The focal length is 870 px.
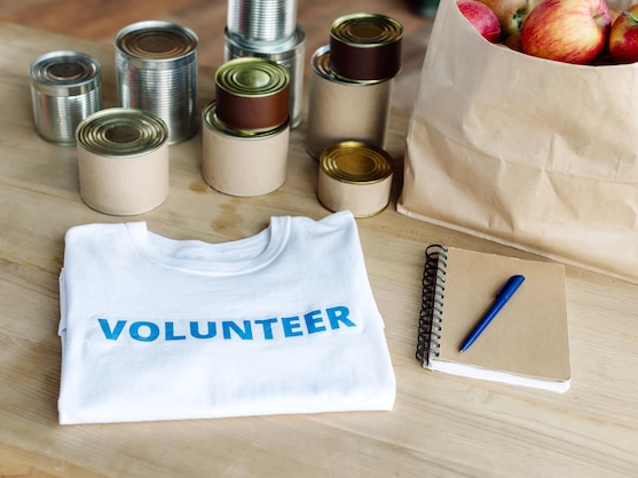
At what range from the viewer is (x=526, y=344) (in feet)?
2.95

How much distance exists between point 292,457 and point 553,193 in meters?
0.42

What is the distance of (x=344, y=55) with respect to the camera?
1.07 metres

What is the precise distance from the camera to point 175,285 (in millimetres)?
921

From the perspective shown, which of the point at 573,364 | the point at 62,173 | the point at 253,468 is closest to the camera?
the point at 253,468

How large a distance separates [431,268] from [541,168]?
0.17 m

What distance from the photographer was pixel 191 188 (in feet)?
3.65

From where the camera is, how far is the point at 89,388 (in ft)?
2.63

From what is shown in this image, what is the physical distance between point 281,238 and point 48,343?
0.28 meters

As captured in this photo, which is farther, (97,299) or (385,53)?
(385,53)

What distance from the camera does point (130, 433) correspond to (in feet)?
2.60

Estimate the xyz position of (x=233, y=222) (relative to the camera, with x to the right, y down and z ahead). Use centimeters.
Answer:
(-10, -2, 106)

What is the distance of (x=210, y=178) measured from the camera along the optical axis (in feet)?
3.63

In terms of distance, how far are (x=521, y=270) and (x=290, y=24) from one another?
0.45 m

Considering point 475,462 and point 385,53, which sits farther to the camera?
point 385,53

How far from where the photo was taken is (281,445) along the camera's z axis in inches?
31.4

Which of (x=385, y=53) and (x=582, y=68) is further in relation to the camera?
(x=385, y=53)

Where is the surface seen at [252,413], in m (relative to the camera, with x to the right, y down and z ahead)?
(-0.06, 0.16, 0.82)

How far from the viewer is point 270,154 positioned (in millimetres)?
1071

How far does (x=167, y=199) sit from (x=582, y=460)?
0.57 metres

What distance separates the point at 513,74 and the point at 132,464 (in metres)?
0.54

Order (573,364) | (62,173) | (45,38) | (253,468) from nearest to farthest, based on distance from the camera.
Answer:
(253,468) < (573,364) < (62,173) < (45,38)

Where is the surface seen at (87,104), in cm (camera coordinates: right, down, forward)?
(-30, -18, 113)
